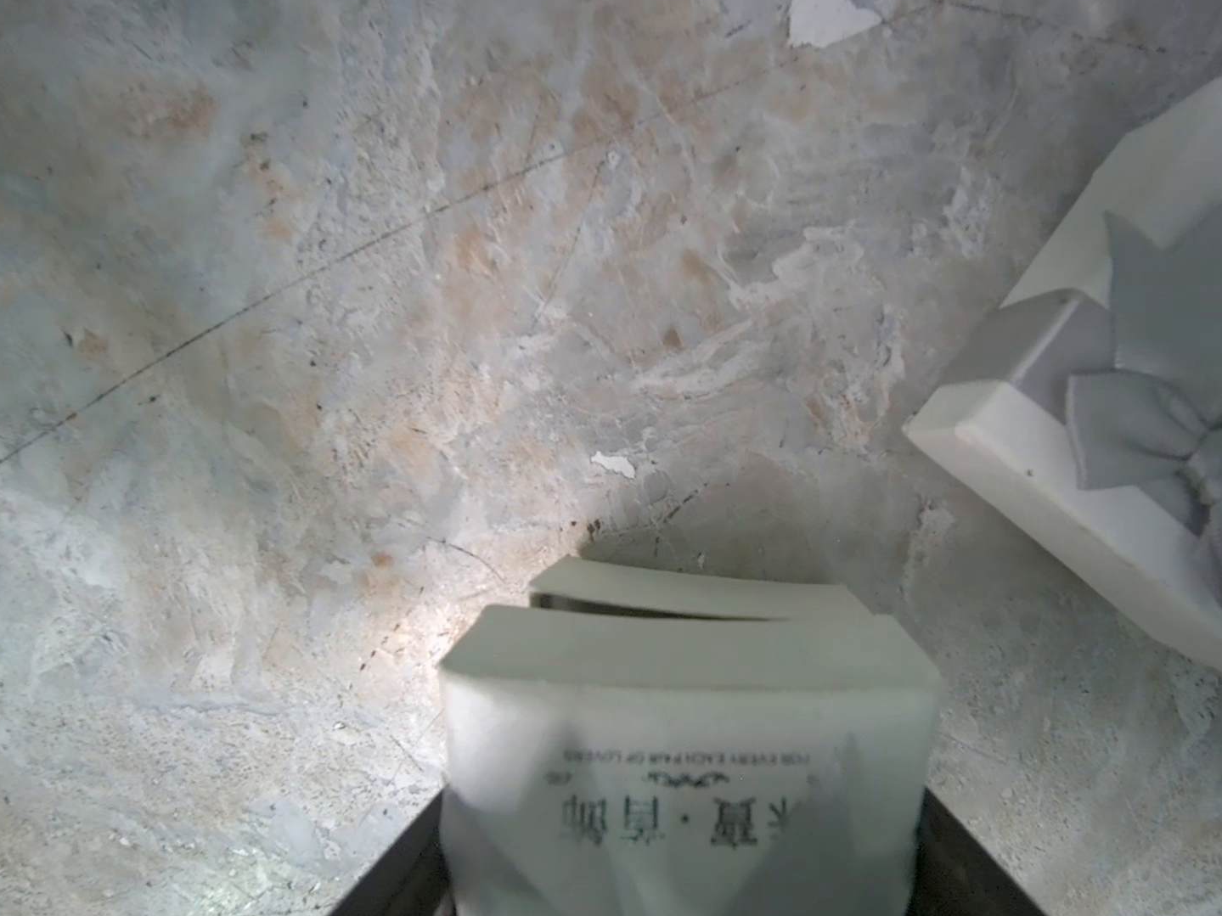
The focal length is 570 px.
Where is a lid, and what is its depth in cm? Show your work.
Location: (680, 690)
Edges: (449, 795), (919, 807)
Size in the image = √((919 - 449)² + (807 - 795)²) = 470 px
True size ≈ 6.7 cm
Depth = focal length · true size / size in the image = 570 · 6.7 / 470 = 8.1 cm
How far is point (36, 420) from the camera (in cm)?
15.4
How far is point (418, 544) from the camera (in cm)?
15.3
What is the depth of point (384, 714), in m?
0.157
